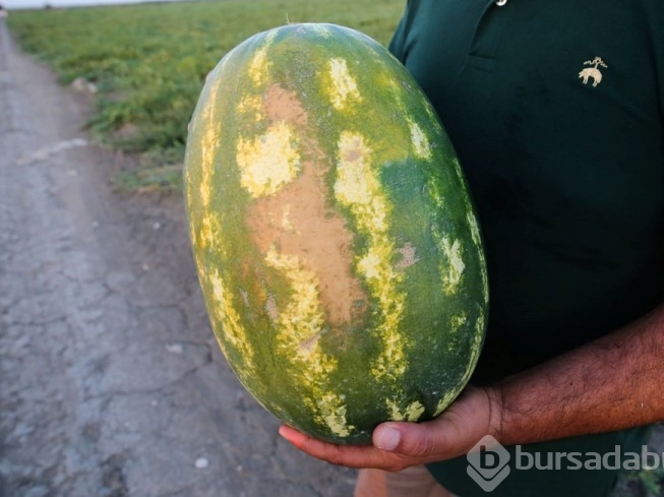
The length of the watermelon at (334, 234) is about 0.360 m.
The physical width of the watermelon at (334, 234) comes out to 0.250 m.
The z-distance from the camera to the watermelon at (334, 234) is 0.662 m.
